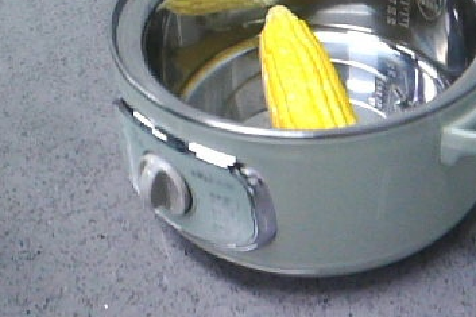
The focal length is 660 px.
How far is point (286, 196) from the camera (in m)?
0.343
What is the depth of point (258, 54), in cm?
48.0
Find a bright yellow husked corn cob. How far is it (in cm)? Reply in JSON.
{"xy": [305, 91], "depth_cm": 40.8}
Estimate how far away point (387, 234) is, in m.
0.374
